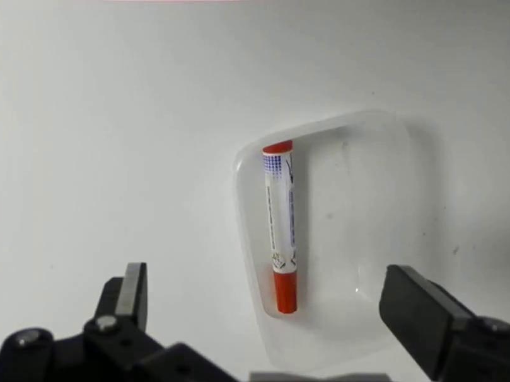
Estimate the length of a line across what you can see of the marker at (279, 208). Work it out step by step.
Actual span ≈ 12.5 cm
Edge pixels: (277, 142), (283, 314)
Span in the image = √((283 − 277)² + (314 − 142)²) = 172 px
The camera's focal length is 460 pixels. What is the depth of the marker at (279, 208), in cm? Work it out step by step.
Depth = focal length × actual span ÷ span in the image = 460 × 12.5 ÷ 172 = 33.4 cm
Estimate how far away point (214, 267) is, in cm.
33.5
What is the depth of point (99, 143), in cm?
29.7
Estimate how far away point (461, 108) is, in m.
0.32
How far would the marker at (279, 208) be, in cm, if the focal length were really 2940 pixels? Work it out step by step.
Depth = focal length × actual span ÷ span in the image = 2940 × 12.5 ÷ 172 = 213.7 cm
